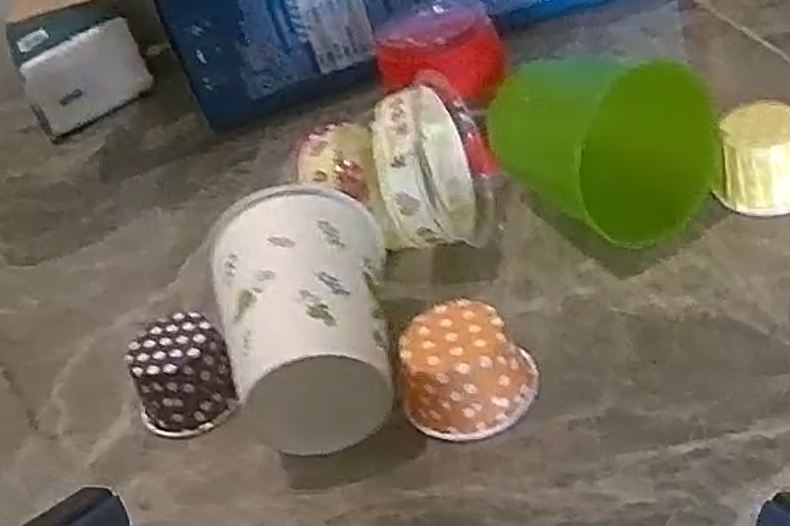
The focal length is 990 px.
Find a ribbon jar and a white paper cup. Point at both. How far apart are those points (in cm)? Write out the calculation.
Ribbon jar: at (430, 166), depth ≈ 39.3 cm
White paper cup: at (303, 317), depth ≈ 32.8 cm
Difference across the image ≈ 7.1 cm
Depth difference = 39.3 − 32.8 = 6.5 cm
Distance = √(difference across the image² + depth difference²) = √(7.1² + 6.5²) = 9.6 cm
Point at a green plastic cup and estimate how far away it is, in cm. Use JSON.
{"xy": [606, 146], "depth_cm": 37.4}
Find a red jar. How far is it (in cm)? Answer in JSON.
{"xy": [438, 48], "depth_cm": 43.1}
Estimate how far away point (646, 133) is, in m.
0.377
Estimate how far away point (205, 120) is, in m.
0.612
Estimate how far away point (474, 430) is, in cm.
33.7
